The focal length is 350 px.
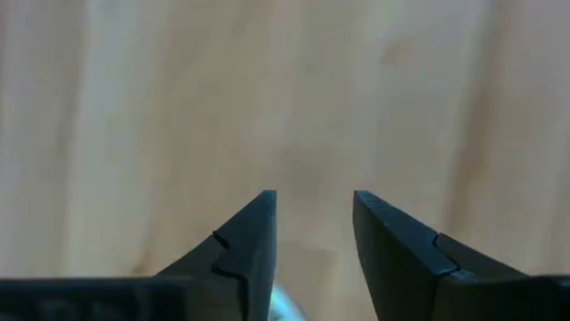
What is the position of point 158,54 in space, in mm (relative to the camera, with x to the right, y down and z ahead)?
(-59, -49, 161)

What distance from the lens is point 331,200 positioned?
6.09 inches

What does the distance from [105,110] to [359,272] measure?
0.467 ft

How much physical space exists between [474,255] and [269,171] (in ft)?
0.33

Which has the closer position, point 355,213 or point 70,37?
point 355,213

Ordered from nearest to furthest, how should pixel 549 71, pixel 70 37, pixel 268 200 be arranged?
pixel 268 200, pixel 549 71, pixel 70 37

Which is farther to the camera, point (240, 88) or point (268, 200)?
point (240, 88)

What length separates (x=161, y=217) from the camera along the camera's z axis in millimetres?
169

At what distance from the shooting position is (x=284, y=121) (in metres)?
0.15

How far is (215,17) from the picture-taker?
0.15m

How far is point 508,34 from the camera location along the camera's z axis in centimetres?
13.6

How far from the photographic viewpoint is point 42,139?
0.575 ft

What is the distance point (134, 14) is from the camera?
160 millimetres

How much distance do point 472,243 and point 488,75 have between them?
0.07 m

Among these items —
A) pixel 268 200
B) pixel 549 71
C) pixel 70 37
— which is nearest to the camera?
pixel 268 200

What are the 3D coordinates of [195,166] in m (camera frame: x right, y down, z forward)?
(-0.042, 0.003, 0.163)

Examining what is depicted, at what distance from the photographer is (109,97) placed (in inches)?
6.57

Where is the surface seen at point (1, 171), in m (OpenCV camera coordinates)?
(-0.148, 0.006, 0.181)

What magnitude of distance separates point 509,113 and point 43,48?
217 mm

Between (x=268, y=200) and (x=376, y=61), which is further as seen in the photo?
(x=376, y=61)

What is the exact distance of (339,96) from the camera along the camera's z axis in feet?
0.49

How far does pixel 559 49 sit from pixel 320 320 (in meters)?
0.15
